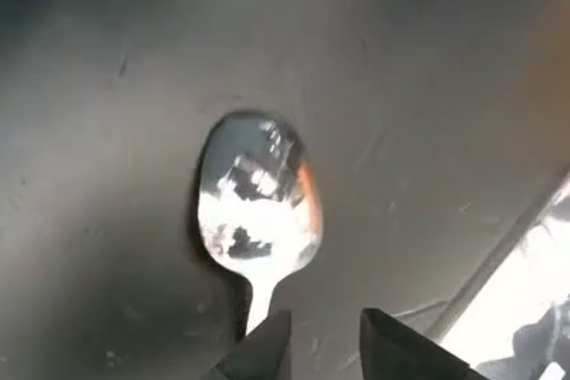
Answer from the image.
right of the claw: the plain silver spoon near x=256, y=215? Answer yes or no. No.
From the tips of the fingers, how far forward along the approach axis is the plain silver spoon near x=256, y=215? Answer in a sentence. The remaining forward travel before the fingers are even with the plain silver spoon near x=256, y=215 is 2.0 in.
